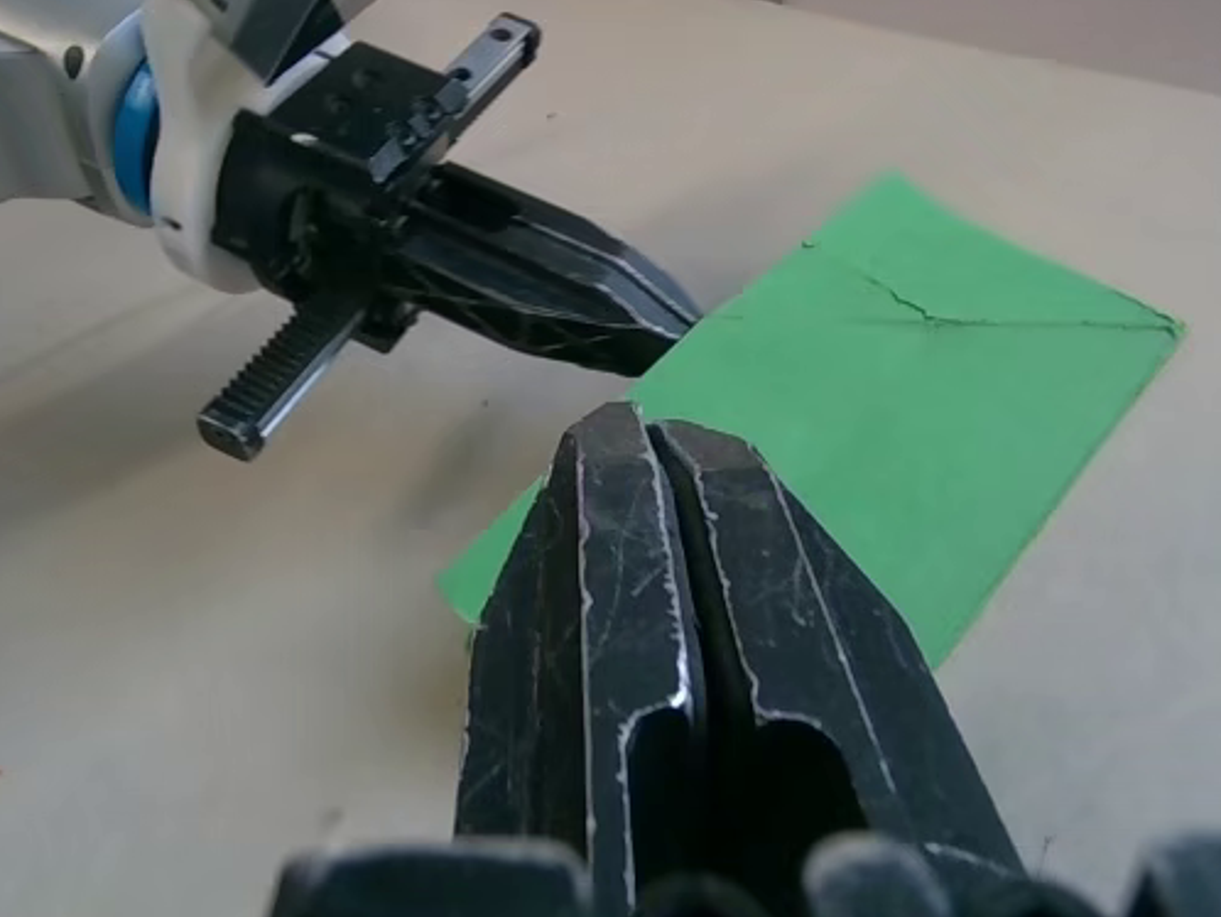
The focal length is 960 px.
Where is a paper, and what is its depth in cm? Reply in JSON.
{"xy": [920, 371], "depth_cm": 19.2}
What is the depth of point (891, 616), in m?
0.07
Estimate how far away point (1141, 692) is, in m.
0.15
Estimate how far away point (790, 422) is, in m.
0.18
